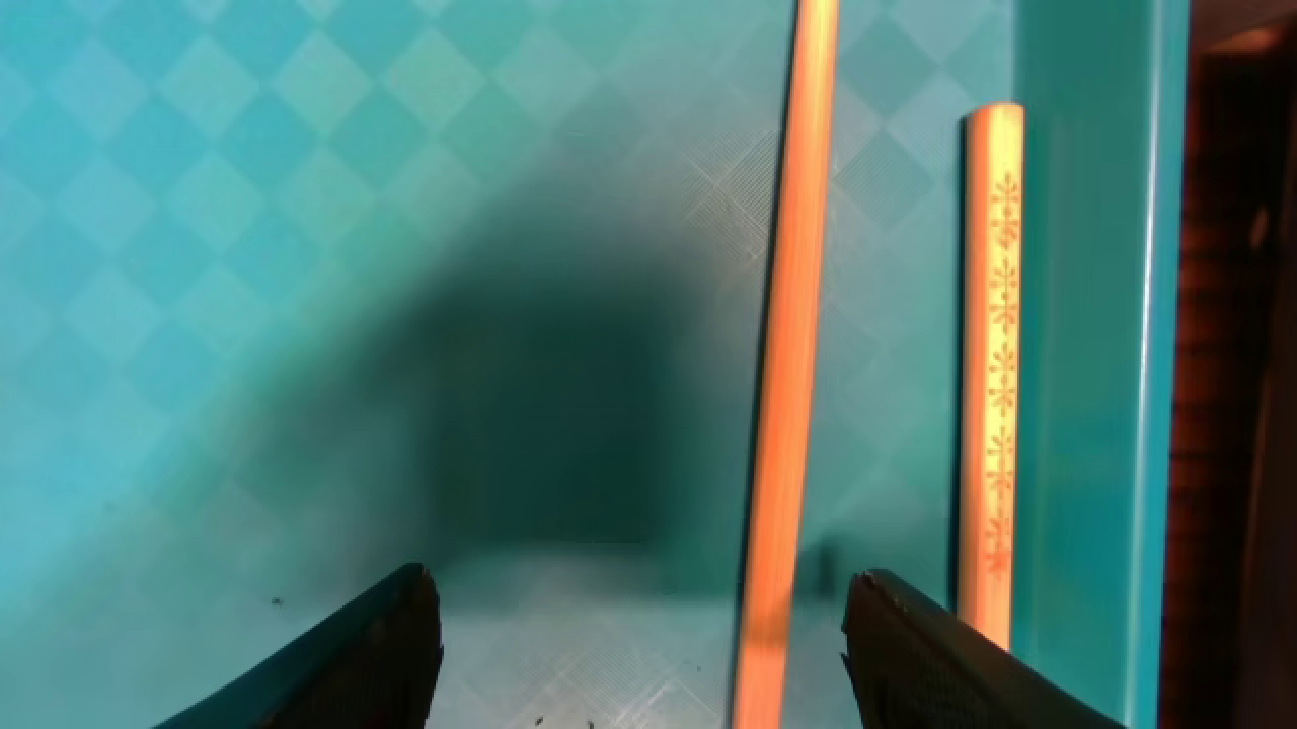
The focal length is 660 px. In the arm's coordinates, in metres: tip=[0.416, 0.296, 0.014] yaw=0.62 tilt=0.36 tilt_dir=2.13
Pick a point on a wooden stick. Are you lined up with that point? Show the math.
Wooden stick: pixel (994, 183)
Going straight down, the gripper lands at: (639, 567)
Error right in the picture ≈ 0.054 m
Error up in the picture ≈ 0.061 m
Picture right, in the arm's axes = (cos(yaw), sin(yaw)) = (cos(0.62), sin(0.62)) = (0.814, 0.581)
Picture up, in the arm's axes = (-sin(yaw), cos(yaw)) = (-0.581, 0.814)
Move = error right · picture right + error up · picture up = 0.054 · (0.814, 0.581) + 0.061 · (-0.581, 0.814) = (0.009, 0.081) m
New position = tip + move = (0.416, 0.296) + (0.009, 0.081) = (0.425, 0.377) m
Length of the move = √(0.009² + 0.081²) = 0.081 m
Lined up (within 0.02 m)? 0.081 ≥ 0.02, so no
